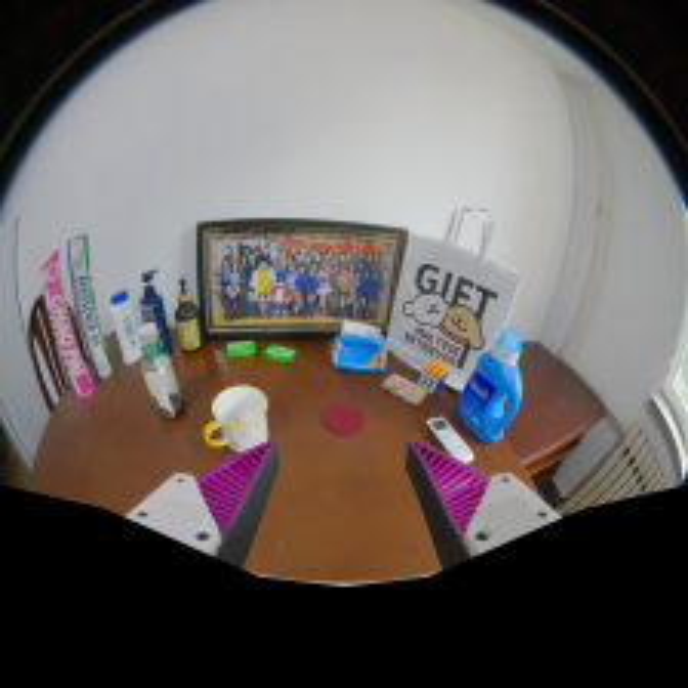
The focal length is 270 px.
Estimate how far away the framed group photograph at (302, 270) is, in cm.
77.1
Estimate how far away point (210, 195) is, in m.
0.600
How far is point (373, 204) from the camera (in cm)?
72.7
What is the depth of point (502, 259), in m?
0.913
